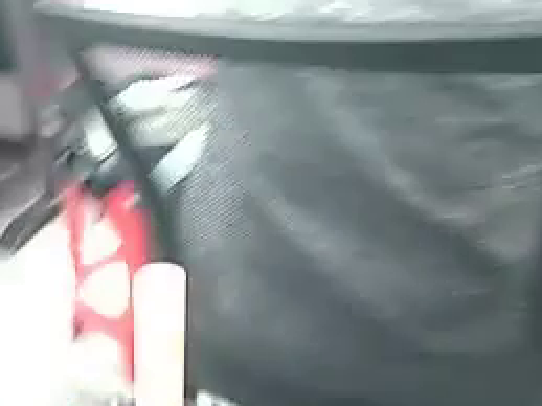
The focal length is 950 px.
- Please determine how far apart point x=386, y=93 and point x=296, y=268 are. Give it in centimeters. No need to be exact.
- 19 cm
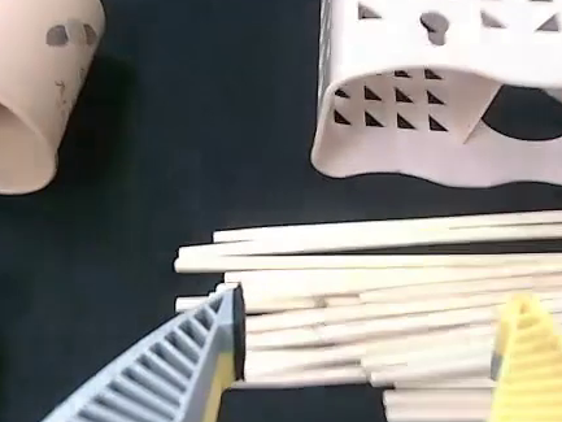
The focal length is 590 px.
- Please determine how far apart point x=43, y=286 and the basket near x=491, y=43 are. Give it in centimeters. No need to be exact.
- 19 cm
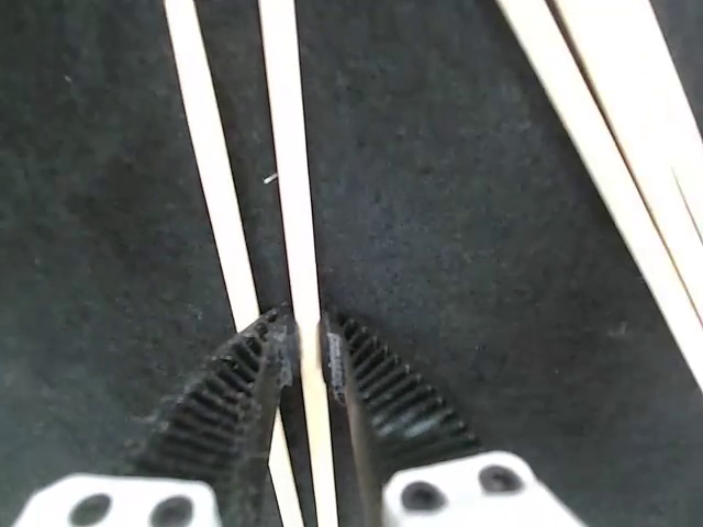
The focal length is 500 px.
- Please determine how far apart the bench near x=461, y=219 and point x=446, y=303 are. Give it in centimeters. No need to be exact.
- 2 cm
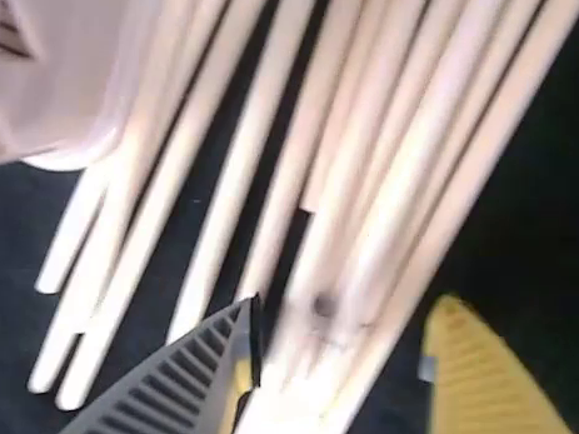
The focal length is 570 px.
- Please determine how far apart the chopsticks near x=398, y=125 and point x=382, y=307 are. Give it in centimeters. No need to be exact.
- 4 cm
